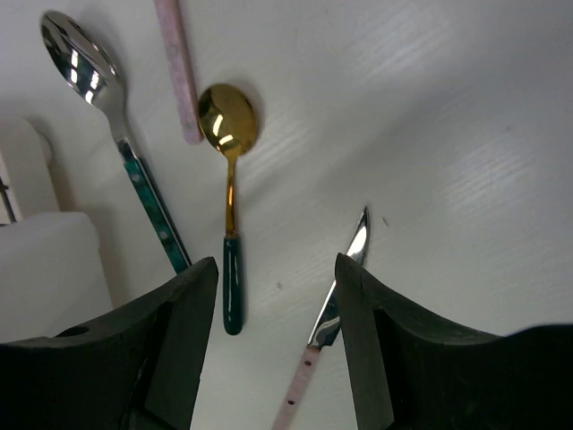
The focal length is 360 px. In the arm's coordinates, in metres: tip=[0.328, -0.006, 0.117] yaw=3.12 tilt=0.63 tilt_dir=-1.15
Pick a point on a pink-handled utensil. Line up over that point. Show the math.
Pink-handled utensil: pixel (166, 13)
Where the gripper would land: (321, 206)
Offset right in the image: about -0.092 m
Offset up in the image: about 0.116 m
Image right, in the arm's axes = (cos(yaw), sin(yaw)) = (cos(3.12), sin(3.12)) = (-1.000, 0.022)
Image up, in the arm's axes = (-sin(yaw), cos(yaw)) = (-0.022, -1.000)
Move = offset right * image right + offset up * image up = -0.092 * (-1.000, 0.022) + 0.116 * (-0.022, -1.000) = (0.089, -0.118) m
New position = tip + move = (0.328, -0.006) + (0.089, -0.118) = (0.417, -0.124) m
Length of the move = sqrt(0.089^2 + (-0.118)^2) = 0.148 m
Already lined up (within 0.02 m)? 0.148 >= 0.02, so no
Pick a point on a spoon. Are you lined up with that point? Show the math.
Spoon: pixel (227, 116)
Where the gripper would land: (321, 206)
Offset right in the image: about -0.050 m
Offset up in the image: about 0.057 m
Image right, in the arm's axes = (cos(yaw), sin(yaw)) = (cos(3.12), sin(3.12)) = (-1.000, 0.022)
Image up, in the arm's axes = (-sin(yaw), cos(yaw)) = (-0.022, -1.000)
Move = offset right * image right + offset up * image up = -0.050 * (-1.000, 0.022) + 0.057 * (-0.022, -1.000) = (0.049, -0.058) m
New position = tip + move = (0.328, -0.006) + (0.049, -0.058) = (0.377, -0.064) m
Length of the move = sqrt(0.049^2 + (-0.058)^2) = 0.076 m
Lined up (within 0.02 m)? 0.076 >= 0.02, so no
